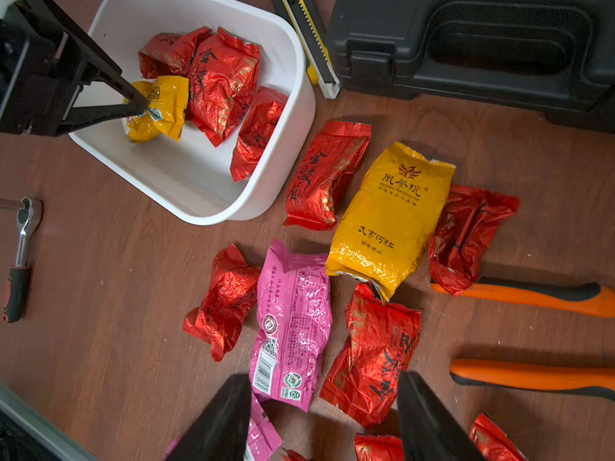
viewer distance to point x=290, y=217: 0.254 m
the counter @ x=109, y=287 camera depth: 0.347 m
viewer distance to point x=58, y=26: 0.206 m
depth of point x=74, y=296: 0.366 m
